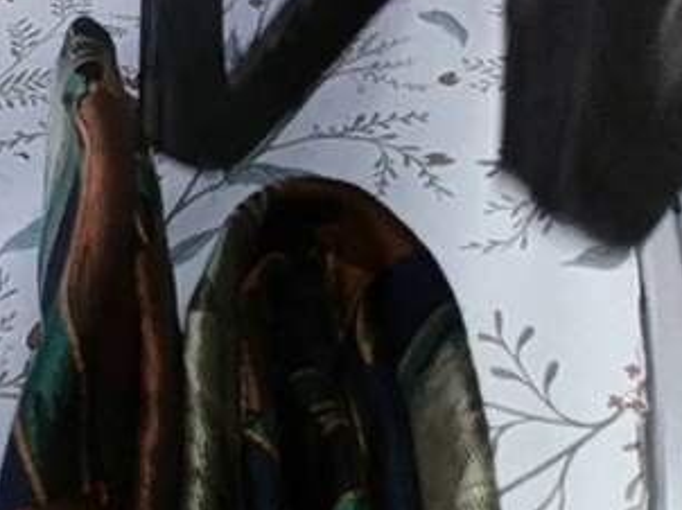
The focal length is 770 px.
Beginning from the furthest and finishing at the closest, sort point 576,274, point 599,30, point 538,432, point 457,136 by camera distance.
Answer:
point 457,136 → point 576,274 → point 538,432 → point 599,30

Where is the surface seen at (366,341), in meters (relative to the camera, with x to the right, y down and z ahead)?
(0.003, 0.011, 0.098)

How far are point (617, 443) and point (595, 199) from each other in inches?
4.70

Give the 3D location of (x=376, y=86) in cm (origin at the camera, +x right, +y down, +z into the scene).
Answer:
(1.2, -5.5, 24.7)

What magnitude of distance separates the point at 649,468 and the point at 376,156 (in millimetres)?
116

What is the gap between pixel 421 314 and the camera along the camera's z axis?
9.6 cm

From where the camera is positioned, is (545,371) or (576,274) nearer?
(545,371)

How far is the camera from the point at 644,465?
155mm

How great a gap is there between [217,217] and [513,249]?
78 millimetres

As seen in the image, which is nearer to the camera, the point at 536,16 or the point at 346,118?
the point at 536,16

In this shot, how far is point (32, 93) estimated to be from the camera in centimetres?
23.5

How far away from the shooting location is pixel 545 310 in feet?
0.61

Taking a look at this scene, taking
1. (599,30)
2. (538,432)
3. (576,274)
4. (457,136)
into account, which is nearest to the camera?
(599,30)

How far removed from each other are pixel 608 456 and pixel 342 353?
8.8 centimetres

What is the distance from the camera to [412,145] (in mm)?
226

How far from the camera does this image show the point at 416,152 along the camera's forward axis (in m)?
0.22

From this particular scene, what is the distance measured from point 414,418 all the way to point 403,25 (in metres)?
0.22

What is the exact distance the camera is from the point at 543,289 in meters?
0.19

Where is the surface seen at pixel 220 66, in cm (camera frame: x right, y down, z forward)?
(-1.9, -2.9, 11.6)

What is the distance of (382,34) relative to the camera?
271 millimetres

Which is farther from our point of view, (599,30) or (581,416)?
(581,416)

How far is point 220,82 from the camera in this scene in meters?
0.12

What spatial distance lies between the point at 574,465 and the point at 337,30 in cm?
10.1
